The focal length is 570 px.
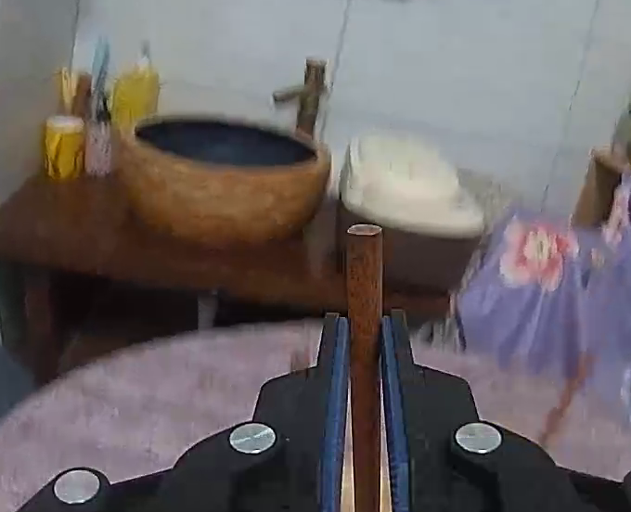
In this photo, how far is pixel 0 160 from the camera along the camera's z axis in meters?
0.886

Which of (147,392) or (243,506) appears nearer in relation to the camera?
(243,506)

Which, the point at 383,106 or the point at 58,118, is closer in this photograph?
the point at 58,118

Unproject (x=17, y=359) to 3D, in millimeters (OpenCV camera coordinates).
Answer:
(-560, 207, 956)

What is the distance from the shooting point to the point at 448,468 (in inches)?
3.09

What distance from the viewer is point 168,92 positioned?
47.10 inches

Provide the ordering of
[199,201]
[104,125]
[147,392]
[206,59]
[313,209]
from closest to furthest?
[147,392]
[199,201]
[313,209]
[104,125]
[206,59]

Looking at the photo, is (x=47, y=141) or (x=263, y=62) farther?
(x=263, y=62)

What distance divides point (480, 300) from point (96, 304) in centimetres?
76.2

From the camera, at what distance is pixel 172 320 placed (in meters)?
1.149

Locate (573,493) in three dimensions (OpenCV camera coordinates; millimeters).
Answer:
(34, 34, 67)

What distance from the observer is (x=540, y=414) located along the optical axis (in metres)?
0.639

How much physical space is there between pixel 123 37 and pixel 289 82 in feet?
1.264

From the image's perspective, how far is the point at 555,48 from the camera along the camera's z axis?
3.961ft

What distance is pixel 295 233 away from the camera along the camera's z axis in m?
1.012

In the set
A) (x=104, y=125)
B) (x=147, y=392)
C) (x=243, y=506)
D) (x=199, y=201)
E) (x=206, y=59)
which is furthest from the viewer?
(x=206, y=59)

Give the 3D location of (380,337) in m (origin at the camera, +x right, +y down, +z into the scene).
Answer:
(0.013, 0.017, 0.118)

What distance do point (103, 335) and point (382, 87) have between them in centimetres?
79.5

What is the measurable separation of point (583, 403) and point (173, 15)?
1.069 m

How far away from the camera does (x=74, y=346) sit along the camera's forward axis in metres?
0.998

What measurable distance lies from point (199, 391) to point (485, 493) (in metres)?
0.562

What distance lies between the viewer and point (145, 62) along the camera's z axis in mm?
1125

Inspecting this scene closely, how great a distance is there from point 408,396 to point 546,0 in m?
1.333
